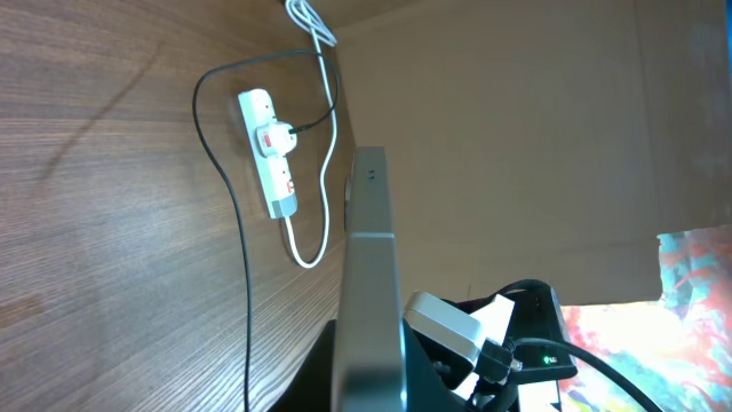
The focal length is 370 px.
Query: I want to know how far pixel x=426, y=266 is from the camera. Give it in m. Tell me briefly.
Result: From the viewpoint of this photo, pixel x=426, y=266 is 0.981 m away.
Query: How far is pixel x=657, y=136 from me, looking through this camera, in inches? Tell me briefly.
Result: The range from the camera to pixel x=657, y=136 is 29.9 in.
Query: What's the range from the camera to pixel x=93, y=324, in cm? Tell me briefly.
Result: Pixel x=93, y=324 is at a depth of 33.3 cm.
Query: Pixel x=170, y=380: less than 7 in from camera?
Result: No
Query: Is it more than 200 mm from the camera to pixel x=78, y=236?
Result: Yes
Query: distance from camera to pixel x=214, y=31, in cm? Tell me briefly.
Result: The distance from the camera to pixel x=214, y=31 is 53.7 cm.
